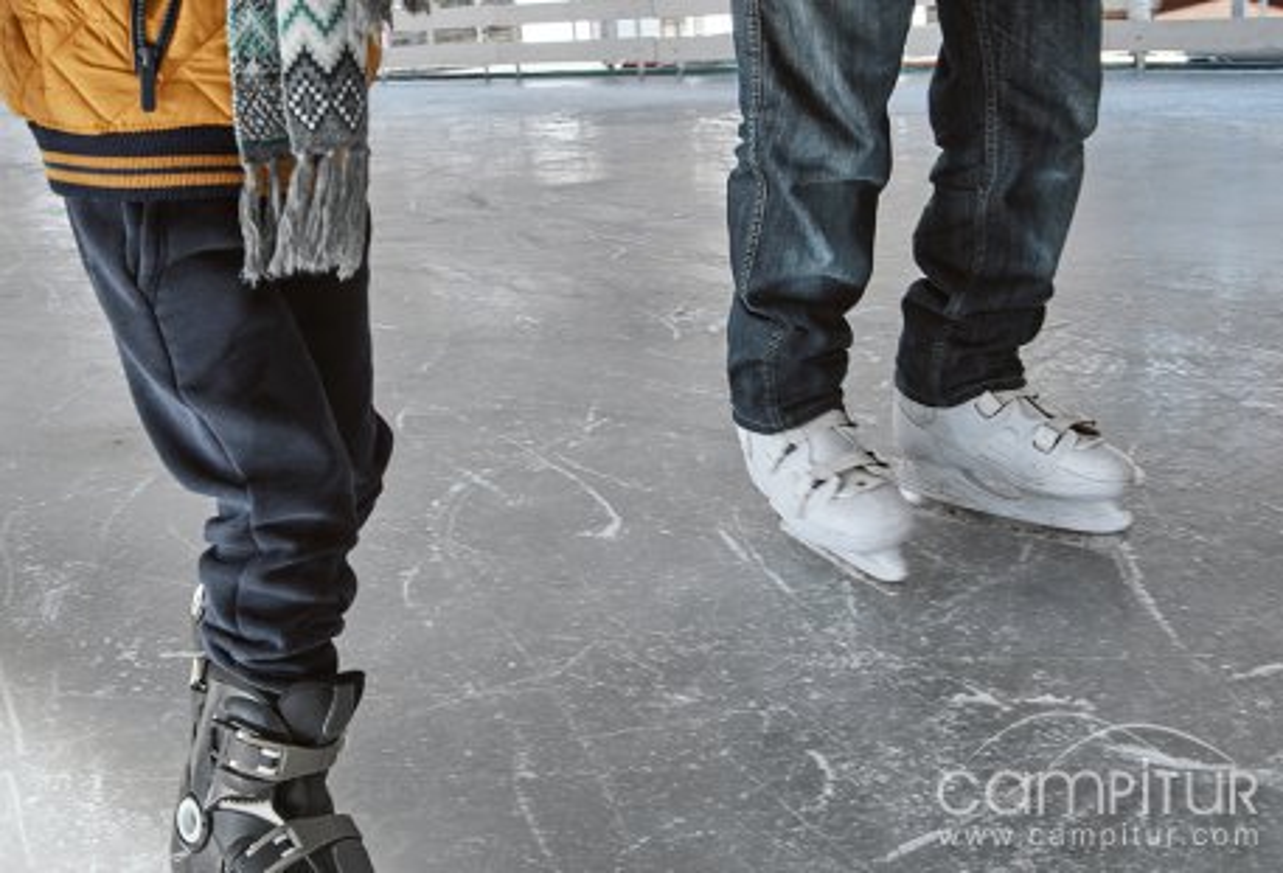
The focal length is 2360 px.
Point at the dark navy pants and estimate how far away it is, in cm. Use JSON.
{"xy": [248, 419], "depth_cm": 192.0}
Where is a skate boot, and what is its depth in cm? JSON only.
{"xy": [1014, 461], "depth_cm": 275.0}
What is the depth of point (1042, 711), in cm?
229.6
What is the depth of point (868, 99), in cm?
262.9
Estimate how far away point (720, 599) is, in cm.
257.6
